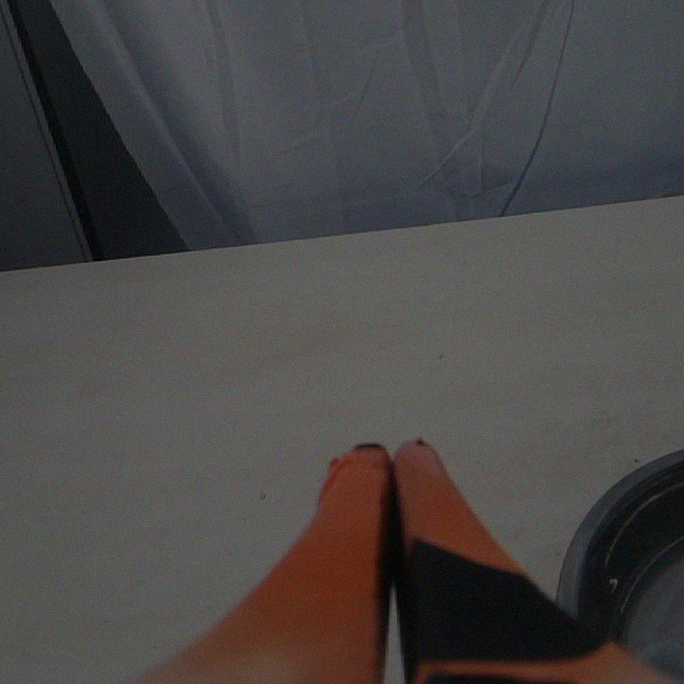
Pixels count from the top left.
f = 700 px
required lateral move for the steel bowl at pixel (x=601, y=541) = right
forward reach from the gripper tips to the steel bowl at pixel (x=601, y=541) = 149 mm
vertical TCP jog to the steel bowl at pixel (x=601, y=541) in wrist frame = 128 mm down
